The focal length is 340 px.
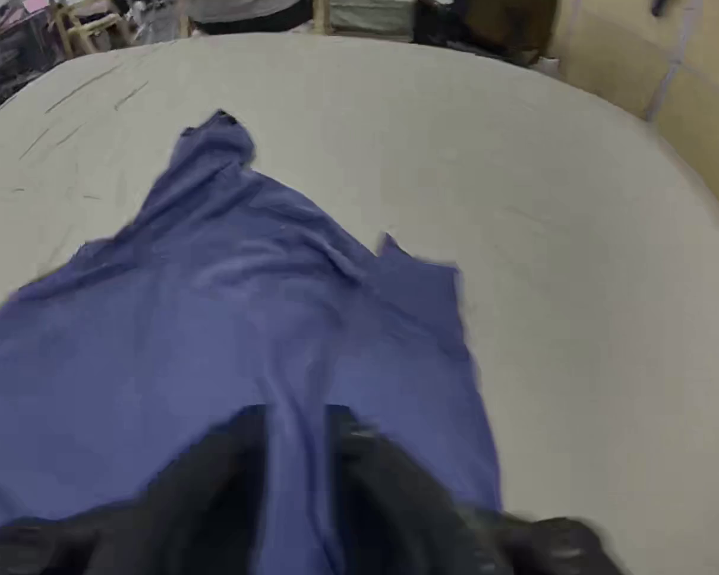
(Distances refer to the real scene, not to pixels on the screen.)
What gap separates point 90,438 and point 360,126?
43.3 cm

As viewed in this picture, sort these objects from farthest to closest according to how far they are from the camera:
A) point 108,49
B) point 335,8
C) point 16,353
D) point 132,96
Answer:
point 108,49, point 335,8, point 132,96, point 16,353

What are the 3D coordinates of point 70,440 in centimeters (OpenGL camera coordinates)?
(-19.6, -11.5, -16.1)

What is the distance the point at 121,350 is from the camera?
0.677 ft

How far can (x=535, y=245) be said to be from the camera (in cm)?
30.6

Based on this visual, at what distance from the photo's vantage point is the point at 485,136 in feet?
1.371

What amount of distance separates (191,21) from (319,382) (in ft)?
4.336

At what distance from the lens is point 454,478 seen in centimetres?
18.4

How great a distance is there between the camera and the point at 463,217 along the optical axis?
0.318 m

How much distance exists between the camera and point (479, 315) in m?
0.256

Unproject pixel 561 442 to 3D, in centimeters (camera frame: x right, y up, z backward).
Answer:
(14.8, -11.1, -20.2)

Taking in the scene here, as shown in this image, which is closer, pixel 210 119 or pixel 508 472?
pixel 508 472

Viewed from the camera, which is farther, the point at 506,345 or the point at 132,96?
the point at 132,96

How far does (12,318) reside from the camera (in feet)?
0.654

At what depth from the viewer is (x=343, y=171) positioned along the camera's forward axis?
13.47 inches

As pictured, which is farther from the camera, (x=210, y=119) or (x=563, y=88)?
(x=563, y=88)

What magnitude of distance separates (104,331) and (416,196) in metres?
0.310

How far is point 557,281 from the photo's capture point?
0.283 metres

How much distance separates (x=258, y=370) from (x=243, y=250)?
0.106 m

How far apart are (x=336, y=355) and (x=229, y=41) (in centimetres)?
83.7

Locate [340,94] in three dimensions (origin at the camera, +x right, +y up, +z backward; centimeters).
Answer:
(-2.0, 29.4, -45.8)

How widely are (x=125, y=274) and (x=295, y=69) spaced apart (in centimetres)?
48.2

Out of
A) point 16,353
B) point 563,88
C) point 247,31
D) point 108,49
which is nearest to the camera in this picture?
point 16,353
